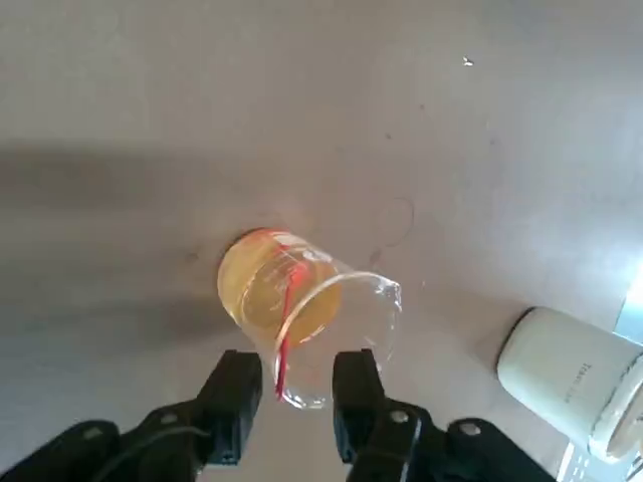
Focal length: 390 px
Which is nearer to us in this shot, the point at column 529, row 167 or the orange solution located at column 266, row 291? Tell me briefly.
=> Should be the orange solution located at column 266, row 291.
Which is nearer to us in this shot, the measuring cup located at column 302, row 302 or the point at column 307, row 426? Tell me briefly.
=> Should be the measuring cup located at column 302, row 302.
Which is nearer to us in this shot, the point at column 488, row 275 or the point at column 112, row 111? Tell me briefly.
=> Should be the point at column 112, row 111.
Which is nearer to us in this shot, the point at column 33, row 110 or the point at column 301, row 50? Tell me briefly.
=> Should be the point at column 33, row 110.
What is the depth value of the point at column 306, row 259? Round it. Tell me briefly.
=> The camera is 8 in from the point at column 306, row 259.
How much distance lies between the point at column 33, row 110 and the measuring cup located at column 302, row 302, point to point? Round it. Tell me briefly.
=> 6 in
